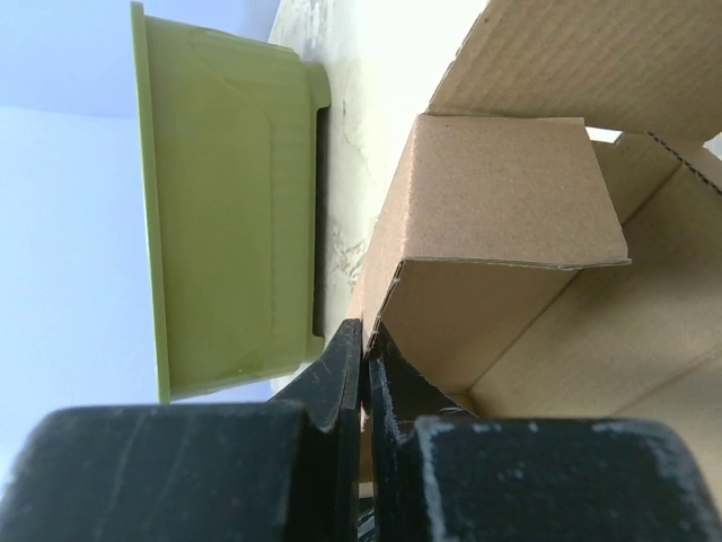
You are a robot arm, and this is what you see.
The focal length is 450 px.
Operator: does the gripper's pointing line pass within 1 inch of the shallow brown corrugated-cardboard paper box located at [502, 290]
Robot: Nope.
Operator: Would a 0.6 inches advance of the TCP along its approach vector fall short of the shallow brown corrugated-cardboard paper box?
Robot: Yep.
